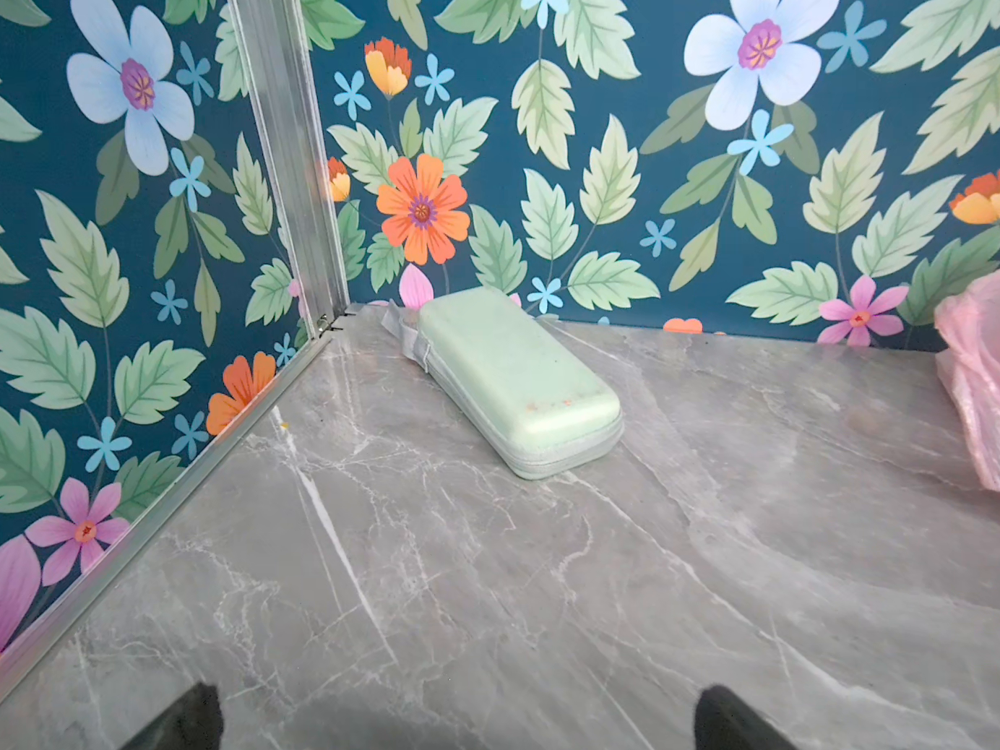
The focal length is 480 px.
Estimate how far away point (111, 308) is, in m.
0.306
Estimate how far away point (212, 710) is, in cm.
9.2
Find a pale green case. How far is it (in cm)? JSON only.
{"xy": [539, 404], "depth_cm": 25.7}
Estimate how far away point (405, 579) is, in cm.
23.0
